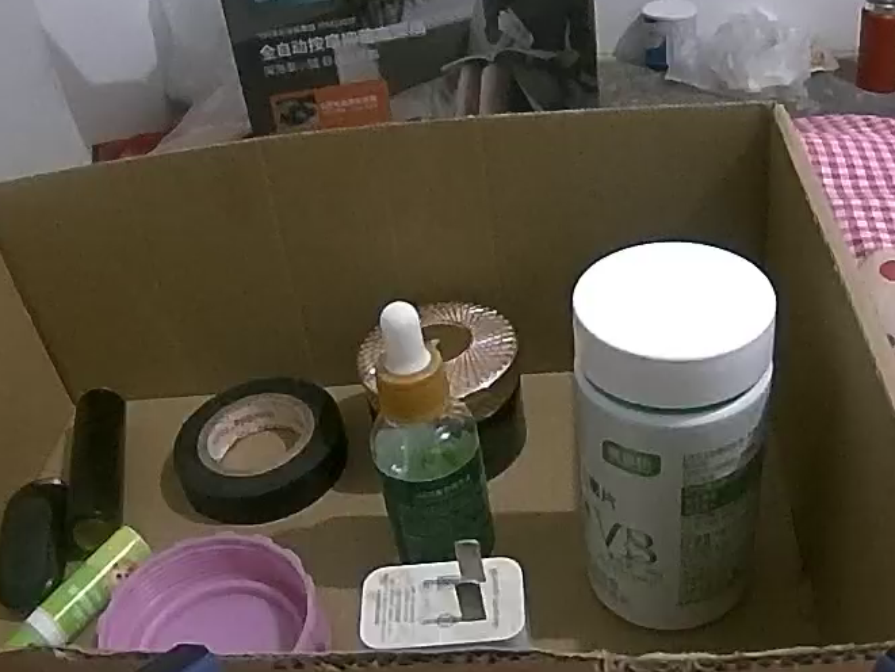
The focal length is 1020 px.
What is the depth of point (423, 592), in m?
0.251
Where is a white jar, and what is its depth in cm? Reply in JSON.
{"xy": [676, 327], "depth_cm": 22.9}
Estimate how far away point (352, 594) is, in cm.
32.1
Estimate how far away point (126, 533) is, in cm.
32.9
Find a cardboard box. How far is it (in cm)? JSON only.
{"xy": [172, 278], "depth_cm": 37.1}
